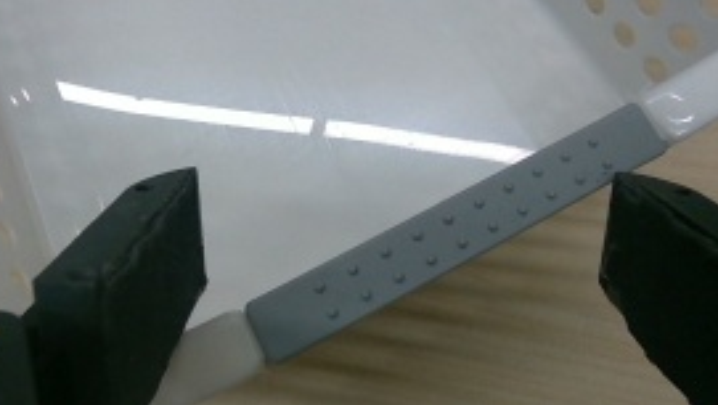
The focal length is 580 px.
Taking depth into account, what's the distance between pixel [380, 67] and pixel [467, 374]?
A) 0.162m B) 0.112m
B
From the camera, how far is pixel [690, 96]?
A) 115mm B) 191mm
A
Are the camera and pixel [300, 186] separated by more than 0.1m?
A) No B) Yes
B
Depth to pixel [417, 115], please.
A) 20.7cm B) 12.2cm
A
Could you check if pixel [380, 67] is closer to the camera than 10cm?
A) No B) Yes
A
